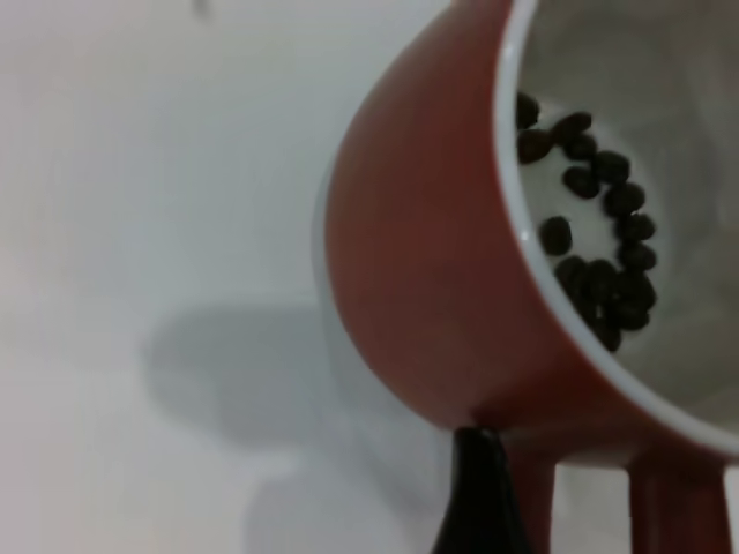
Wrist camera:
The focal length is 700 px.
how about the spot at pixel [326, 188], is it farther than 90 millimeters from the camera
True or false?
true
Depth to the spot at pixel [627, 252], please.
approximately 188 millimeters
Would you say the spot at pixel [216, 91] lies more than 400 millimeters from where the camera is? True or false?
false
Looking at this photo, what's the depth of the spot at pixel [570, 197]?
approximately 188 millimeters
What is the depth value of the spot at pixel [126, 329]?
approximately 161 millimeters
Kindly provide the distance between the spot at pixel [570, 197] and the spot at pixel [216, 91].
approximately 95 millimeters
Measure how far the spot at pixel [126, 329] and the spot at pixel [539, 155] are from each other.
approximately 112 millimeters
